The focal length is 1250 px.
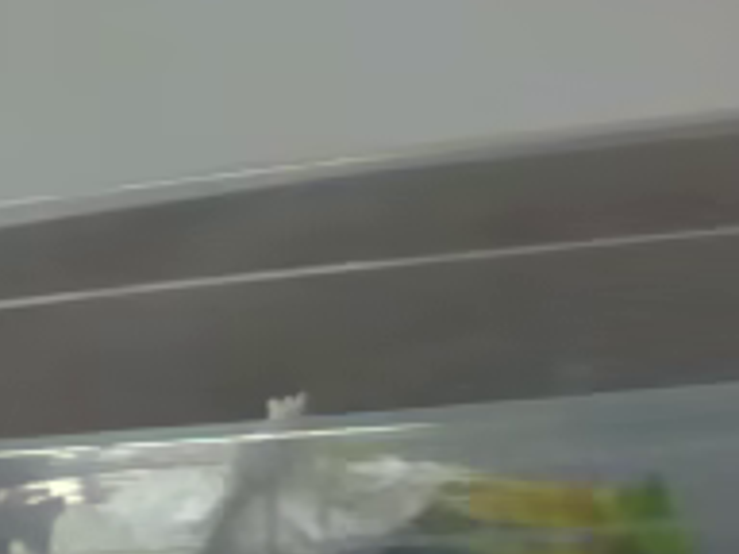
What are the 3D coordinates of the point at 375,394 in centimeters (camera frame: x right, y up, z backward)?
(0.1, -3.6, -38.9)

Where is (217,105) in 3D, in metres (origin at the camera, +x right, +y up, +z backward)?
(-0.072, 0.080, -0.592)

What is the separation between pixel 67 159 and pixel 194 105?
0.07 meters

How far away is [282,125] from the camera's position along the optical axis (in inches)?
23.61

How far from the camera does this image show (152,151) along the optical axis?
597 mm

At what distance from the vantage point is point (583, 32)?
0.60m

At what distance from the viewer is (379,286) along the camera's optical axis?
37.6cm

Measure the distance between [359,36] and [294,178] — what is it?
235mm

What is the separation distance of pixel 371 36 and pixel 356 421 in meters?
0.35

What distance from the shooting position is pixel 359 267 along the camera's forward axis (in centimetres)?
37.4

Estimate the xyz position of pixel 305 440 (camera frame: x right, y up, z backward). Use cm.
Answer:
(-1.4, -3.4, -26.5)

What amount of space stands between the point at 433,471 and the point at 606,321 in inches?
5.05

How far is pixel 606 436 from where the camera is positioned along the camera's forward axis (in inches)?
10.60

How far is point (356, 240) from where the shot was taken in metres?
0.37

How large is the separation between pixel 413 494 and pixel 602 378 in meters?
0.13

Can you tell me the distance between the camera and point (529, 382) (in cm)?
39.3

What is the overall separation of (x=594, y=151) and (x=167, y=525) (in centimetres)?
16.5

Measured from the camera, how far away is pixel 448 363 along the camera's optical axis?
387mm
